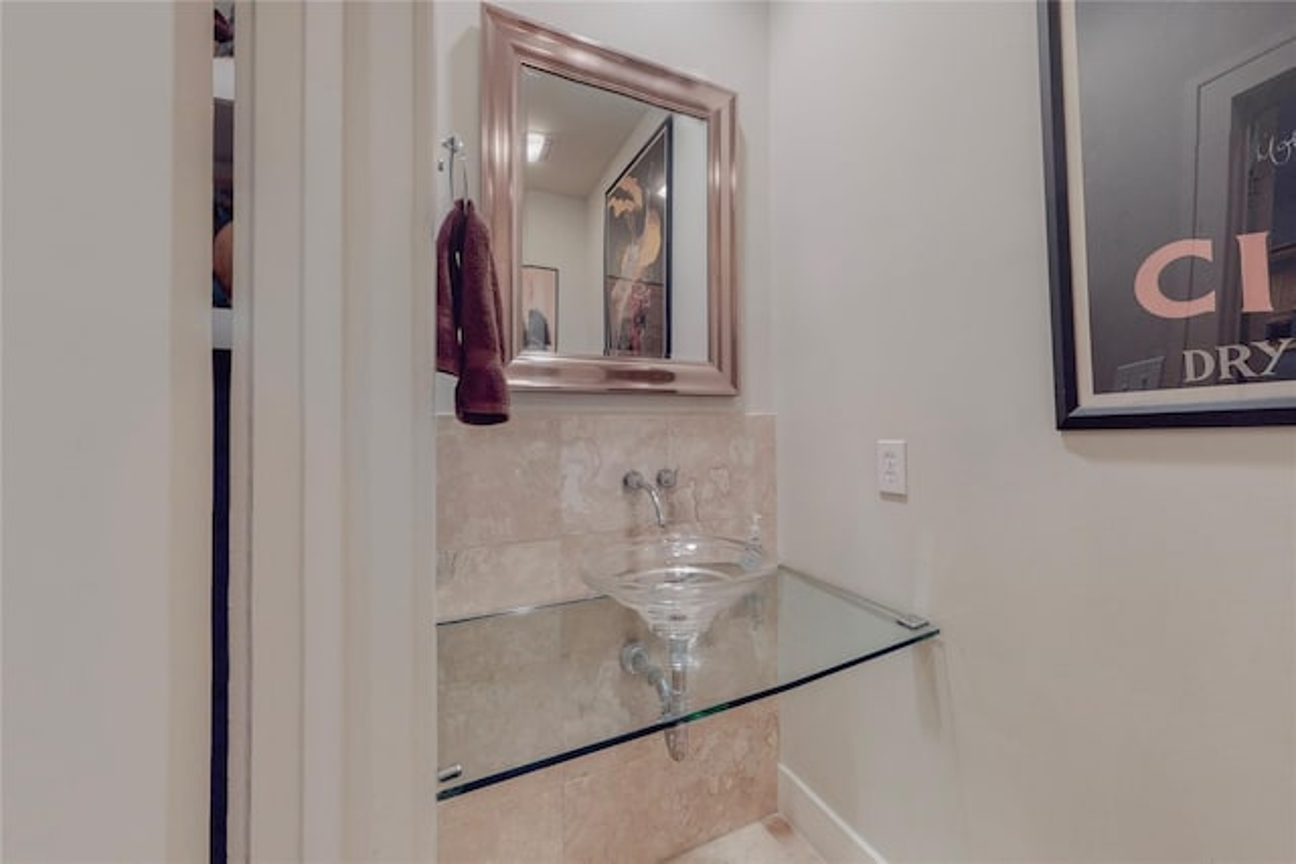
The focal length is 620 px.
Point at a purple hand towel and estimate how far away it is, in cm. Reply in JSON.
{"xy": [470, 318], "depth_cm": 104.8}
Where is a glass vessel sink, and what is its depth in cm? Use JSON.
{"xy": [677, 579], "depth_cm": 133.1}
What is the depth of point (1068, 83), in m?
0.97
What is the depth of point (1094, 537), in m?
0.96
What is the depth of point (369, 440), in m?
0.50
